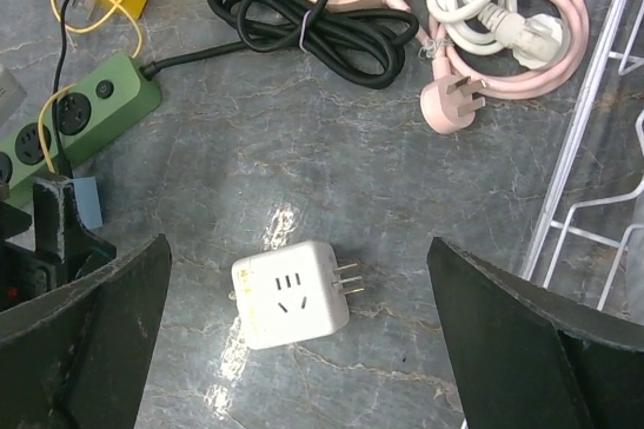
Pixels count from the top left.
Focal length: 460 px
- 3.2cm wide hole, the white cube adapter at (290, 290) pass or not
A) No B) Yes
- A) No
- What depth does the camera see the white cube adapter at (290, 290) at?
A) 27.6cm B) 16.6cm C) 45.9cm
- A) 27.6cm
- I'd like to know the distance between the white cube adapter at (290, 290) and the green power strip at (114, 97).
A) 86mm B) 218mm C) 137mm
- B) 218mm
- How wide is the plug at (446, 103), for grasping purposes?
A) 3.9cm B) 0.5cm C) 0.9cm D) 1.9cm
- A) 3.9cm
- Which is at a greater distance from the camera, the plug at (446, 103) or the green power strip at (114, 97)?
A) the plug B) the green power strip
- B) the green power strip
